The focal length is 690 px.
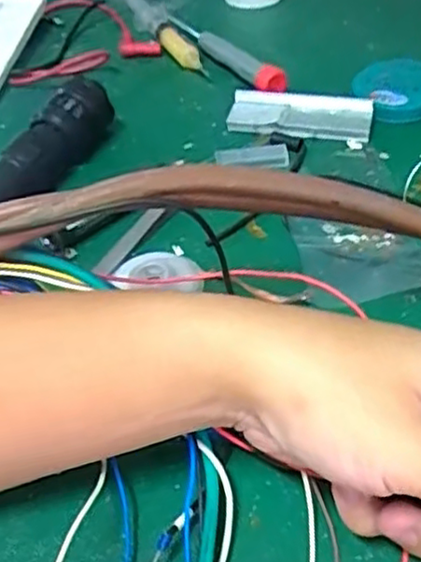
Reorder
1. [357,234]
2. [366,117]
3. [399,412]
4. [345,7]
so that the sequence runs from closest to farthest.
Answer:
[399,412], [357,234], [366,117], [345,7]

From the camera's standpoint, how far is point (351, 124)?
1.554 feet

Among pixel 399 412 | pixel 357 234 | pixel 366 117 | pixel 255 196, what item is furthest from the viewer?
pixel 366 117

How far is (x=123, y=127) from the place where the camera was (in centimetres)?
51.2

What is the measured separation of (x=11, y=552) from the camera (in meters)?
0.281

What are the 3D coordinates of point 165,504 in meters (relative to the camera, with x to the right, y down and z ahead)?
(-0.019, 0.094, 0.283)

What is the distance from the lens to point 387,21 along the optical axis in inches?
23.56

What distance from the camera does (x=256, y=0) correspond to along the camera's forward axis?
0.647m

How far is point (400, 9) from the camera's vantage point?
60.9cm

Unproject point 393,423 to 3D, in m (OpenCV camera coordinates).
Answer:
(0.057, 0.044, 0.208)

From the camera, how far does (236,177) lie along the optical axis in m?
0.290

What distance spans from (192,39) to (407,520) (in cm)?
45.8

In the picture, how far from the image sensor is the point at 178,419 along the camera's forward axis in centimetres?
25.3

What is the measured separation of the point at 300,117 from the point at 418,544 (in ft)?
1.065

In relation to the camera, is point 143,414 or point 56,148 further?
point 56,148

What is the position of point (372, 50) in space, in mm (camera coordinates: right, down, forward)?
(127, -175, 554)

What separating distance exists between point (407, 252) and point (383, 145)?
0.112 metres

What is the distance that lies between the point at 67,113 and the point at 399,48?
0.264 m

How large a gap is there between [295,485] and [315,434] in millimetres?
83

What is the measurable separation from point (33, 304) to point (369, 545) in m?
0.161

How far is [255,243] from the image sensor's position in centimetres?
40.6

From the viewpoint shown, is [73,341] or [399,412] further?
[73,341]
